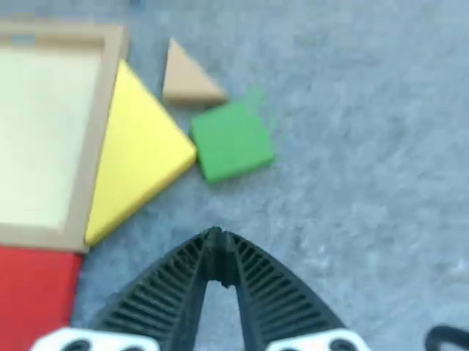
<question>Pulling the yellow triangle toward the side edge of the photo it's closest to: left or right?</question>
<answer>left</answer>
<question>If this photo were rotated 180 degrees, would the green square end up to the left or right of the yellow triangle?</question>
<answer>left</answer>
